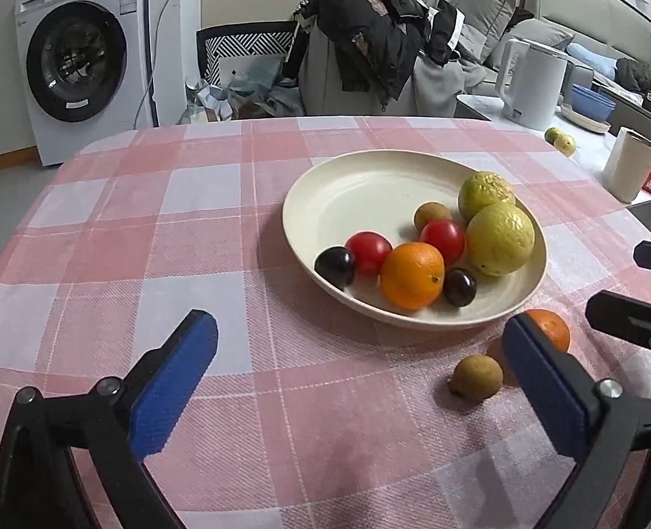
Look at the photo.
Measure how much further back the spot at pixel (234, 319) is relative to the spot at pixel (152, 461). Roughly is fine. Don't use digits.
three inches
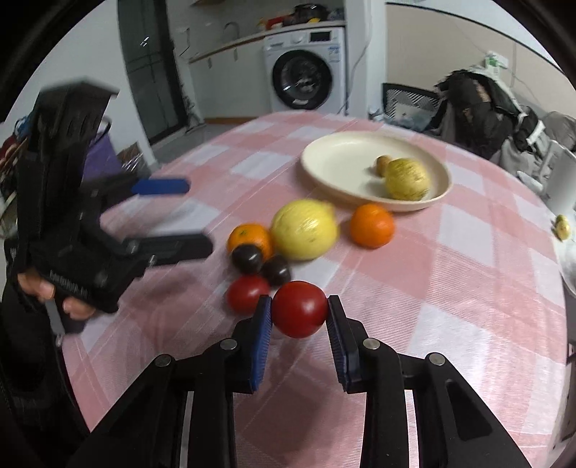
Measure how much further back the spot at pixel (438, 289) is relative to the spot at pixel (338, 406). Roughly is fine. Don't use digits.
two inches
